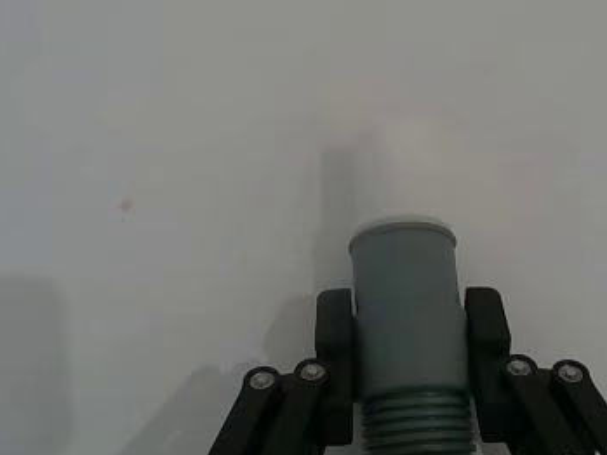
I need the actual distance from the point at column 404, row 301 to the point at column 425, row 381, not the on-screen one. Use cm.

About 2 centimeters, straight-line.

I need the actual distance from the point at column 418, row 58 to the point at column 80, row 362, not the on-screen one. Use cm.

About 12 centimeters, straight-line.

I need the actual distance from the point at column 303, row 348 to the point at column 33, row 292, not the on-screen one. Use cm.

About 7 centimeters, straight-line.

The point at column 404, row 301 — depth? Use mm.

I'd estimate 151 millimeters.

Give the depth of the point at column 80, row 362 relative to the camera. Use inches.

Depth: 7 inches.

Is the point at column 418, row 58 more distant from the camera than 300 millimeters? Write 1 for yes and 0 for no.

0

